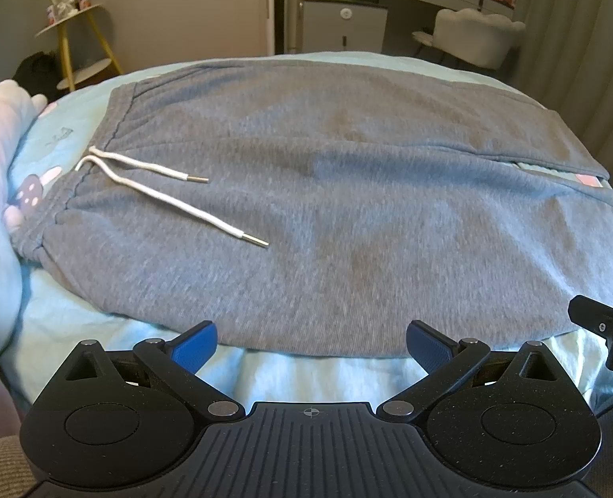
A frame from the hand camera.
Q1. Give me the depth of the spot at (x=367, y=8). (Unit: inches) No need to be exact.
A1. 41 in from the camera.

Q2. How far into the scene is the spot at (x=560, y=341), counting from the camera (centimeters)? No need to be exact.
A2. Estimated at 19 cm.

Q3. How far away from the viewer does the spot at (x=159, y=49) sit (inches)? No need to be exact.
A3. Roughly 53 in.

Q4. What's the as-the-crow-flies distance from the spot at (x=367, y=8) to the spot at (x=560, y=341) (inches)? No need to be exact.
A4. Around 58 in, point to point.

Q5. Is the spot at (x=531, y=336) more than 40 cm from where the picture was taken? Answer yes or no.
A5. no

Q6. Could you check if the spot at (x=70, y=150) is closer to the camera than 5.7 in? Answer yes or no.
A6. no

